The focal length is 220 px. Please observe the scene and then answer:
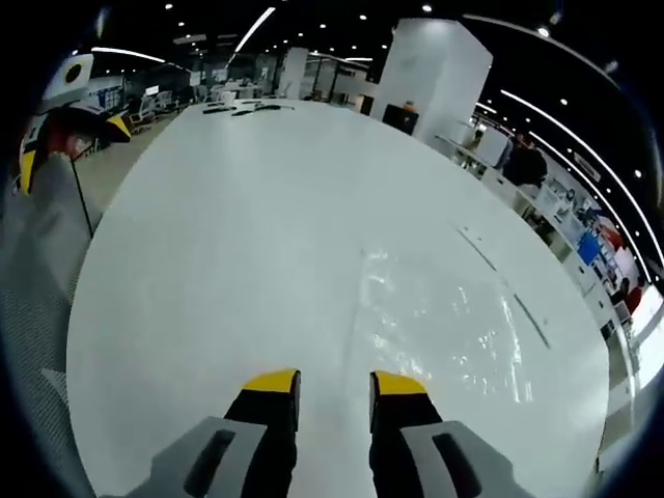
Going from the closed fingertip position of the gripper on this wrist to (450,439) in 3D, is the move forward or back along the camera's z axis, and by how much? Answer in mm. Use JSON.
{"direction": "back", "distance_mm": 83}

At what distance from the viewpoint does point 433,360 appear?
6.75 inches

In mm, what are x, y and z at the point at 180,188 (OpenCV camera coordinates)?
(-236, -124, 263)

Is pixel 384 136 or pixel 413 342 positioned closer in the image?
pixel 413 342

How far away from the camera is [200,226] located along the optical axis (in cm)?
21.9

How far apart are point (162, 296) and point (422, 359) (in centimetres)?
24.0

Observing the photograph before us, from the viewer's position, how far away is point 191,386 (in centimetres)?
11.5

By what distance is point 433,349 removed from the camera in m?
0.180

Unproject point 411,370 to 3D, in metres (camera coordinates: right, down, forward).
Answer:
(0.066, 0.086, 0.162)

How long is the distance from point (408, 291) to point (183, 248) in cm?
24.4

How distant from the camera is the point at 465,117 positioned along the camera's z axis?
2.188 meters

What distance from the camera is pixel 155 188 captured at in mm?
253

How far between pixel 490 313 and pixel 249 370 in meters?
0.278

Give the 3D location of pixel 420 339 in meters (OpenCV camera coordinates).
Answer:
(0.081, 0.066, 0.184)

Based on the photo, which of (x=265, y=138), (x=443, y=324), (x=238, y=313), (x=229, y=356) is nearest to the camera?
(x=229, y=356)

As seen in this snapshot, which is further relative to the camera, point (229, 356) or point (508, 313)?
point (508, 313)

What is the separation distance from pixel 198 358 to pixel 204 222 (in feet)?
0.531

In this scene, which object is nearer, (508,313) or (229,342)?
(229,342)

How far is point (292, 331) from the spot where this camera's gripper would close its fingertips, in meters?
0.058

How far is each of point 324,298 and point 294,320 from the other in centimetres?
3.5

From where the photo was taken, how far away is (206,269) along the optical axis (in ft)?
0.606

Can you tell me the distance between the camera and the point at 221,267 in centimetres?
19.1

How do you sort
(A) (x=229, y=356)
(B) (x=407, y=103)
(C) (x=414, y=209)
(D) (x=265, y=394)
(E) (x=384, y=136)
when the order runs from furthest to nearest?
(B) (x=407, y=103) → (E) (x=384, y=136) → (C) (x=414, y=209) → (A) (x=229, y=356) → (D) (x=265, y=394)

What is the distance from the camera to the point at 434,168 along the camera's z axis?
60.9cm

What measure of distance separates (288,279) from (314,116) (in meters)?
0.913

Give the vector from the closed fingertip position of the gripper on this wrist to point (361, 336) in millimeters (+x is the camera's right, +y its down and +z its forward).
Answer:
(13, 2, 48)

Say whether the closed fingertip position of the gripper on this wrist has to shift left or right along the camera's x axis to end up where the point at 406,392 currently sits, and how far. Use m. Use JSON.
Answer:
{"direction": "right", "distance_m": 0.020}
